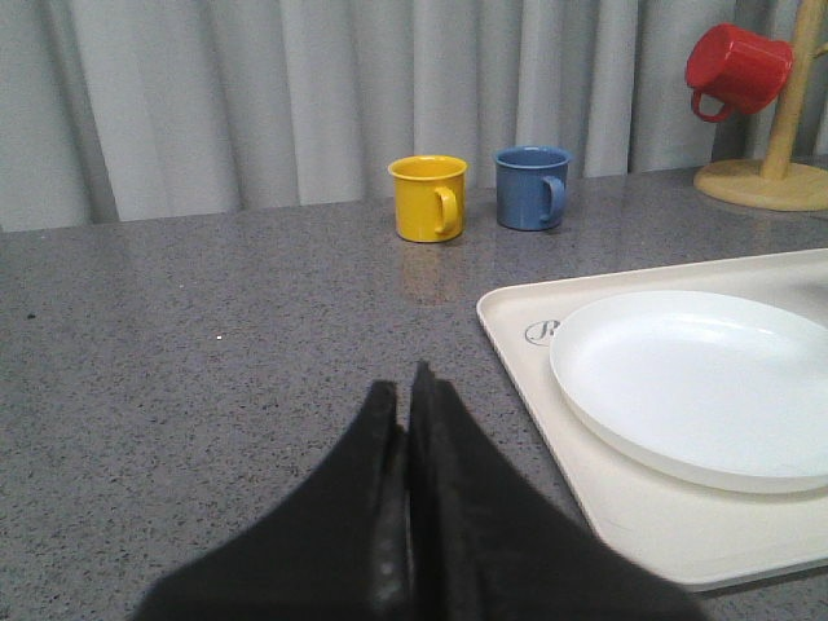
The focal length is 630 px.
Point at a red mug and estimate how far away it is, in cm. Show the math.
Position in the image: (740, 67)
Endpoints: (687, 62), (778, 91)
Apparent size = sqrt((778 - 687)^2 + (91 - 62)^2) = 96 px
True size: about 9.4 cm
Distance from the camera = focal length * true size / apparent size = 630 * 9.4 / 96 = 61.7 cm
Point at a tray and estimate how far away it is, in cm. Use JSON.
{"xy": [705, 537], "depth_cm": 29.0}
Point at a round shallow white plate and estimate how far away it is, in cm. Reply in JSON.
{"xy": [703, 384], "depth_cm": 38.7}
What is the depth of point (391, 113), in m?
0.719
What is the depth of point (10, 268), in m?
0.603
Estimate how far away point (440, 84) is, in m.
0.703
